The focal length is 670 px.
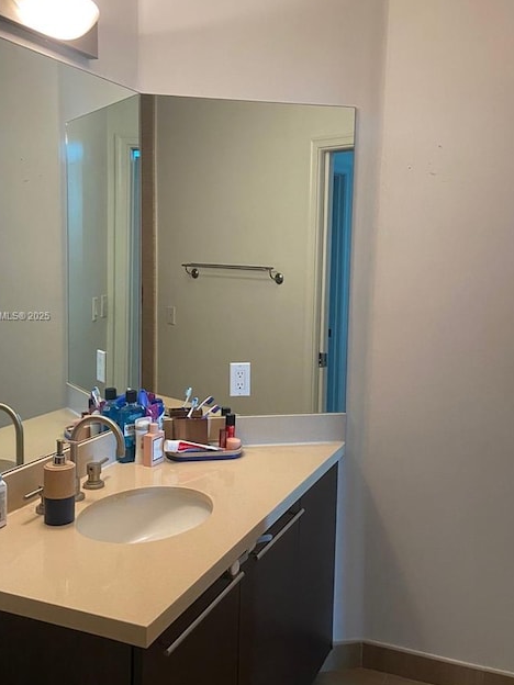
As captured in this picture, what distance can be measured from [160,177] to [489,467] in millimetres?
1403

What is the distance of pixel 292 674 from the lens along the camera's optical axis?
1.94m

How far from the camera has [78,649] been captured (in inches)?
48.0

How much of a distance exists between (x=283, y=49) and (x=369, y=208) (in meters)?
0.57

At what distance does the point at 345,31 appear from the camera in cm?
210

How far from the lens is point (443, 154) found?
210 centimetres

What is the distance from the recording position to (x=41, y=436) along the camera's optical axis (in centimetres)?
172

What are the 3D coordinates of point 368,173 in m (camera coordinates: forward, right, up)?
(2.18, 0.36, 0.55)

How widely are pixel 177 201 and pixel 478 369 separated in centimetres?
110

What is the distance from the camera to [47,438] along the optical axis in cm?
174

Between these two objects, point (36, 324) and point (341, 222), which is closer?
point (36, 324)

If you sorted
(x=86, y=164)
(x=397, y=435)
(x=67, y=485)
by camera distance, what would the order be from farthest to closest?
(x=397, y=435)
(x=86, y=164)
(x=67, y=485)

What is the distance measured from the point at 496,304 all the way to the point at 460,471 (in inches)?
21.9

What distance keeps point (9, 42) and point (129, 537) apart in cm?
125

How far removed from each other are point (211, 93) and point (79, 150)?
47 cm

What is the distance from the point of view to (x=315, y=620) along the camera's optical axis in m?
2.13

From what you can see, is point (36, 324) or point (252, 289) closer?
point (36, 324)

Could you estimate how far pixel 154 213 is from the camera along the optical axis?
213cm

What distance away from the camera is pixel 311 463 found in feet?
6.75

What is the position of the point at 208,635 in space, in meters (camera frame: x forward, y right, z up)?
(1.40, -0.10, -0.60)

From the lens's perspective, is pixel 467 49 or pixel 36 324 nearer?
pixel 36 324

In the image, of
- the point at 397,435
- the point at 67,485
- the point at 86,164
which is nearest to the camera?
the point at 67,485

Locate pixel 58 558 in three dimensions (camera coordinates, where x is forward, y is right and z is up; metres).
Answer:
(1.37, -0.40, -0.43)
